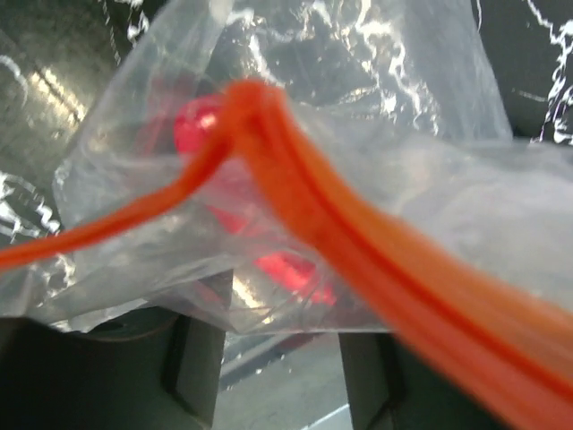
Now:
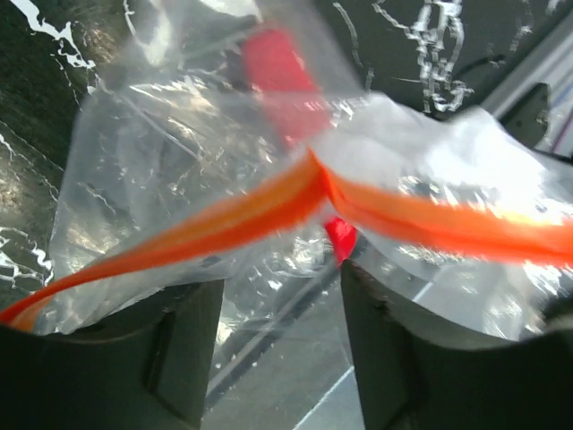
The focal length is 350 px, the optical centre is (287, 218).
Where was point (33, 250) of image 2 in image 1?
[39, 207]
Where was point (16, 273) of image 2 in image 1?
[17, 228]
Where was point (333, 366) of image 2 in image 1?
[343, 391]
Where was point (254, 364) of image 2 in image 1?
[259, 371]
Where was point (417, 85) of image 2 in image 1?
[541, 106]
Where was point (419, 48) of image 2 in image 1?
[560, 58]
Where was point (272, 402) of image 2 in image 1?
[268, 411]
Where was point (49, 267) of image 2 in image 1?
[55, 228]
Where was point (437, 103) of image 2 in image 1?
[557, 132]
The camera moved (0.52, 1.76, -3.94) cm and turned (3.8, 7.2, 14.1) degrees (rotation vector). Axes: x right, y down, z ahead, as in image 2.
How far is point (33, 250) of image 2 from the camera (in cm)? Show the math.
Match in image 1: (39, 207)
Lens distortion: small
With the camera's turn undone = (39, 207) rotated by (-3.8, -7.2, -14.1) degrees = (-27, 304)
Parallax in x = -27 - 33 = -60 px
Pixels from centre = -27 - 287 = -314 px
Depth = (focal length * move right - pixels from centre * move ahead) / parallax = (350 * 0.52 - (-314) * (-3.94)) / (-60) = (182 - 1237.16) / (-60) = -1055.16 / (-60) = 17.6 cm
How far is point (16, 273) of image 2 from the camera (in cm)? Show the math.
Match in image 1: (17, 228)
Lens distortion: small
With the camera's turn undone = (17, 228) rotated by (-3.8, -7.2, -14.1) degrees = (-49, 333)
Parallax in x = -49 - 16 = -65 px
Pixels from centre = -49 - 287 = -336 px
Depth = (focal length * move right - pixels from centre * move ahead) / parallax = (350 * 0.52 - (-336) * (-3.94)) / (-65) = (182 - 1323.84) / (-65) = -1141.84 / (-65) = 17.6 cm
